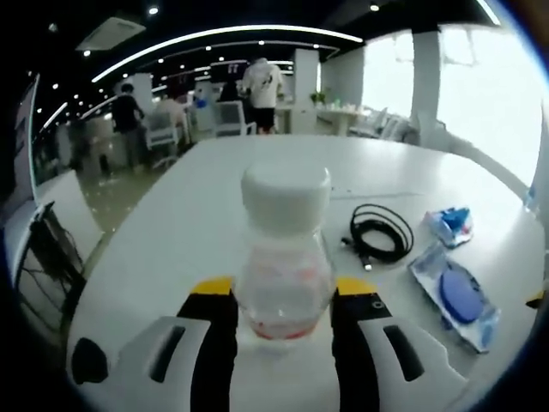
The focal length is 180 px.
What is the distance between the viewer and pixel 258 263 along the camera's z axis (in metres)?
0.076

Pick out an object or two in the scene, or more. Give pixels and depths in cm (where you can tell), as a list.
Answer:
- clear plastic bottle (285, 248)
- white table (196, 223): 29.3 cm

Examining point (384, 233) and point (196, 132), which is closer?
point (384, 233)

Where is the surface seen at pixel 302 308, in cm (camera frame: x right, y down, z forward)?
(1.0, 5.1, 7.6)

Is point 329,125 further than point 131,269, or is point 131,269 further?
point 329,125

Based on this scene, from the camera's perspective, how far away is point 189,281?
196 millimetres

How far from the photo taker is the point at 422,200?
37.0cm

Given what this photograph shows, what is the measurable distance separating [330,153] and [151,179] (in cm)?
276.3

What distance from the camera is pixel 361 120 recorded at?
2656 millimetres

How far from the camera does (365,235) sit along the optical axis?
0.273 m

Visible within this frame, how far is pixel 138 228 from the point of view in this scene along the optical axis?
0.881 ft

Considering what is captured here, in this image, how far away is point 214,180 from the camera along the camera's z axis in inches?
16.99

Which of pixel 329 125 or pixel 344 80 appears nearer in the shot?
pixel 329 125

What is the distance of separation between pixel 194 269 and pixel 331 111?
129.08 inches

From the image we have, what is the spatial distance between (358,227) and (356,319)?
0.237 metres

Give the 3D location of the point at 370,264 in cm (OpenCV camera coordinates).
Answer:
(12.2, 8.7, 21.9)

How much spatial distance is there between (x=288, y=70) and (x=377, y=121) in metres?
4.135

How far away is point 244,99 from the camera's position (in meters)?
2.164
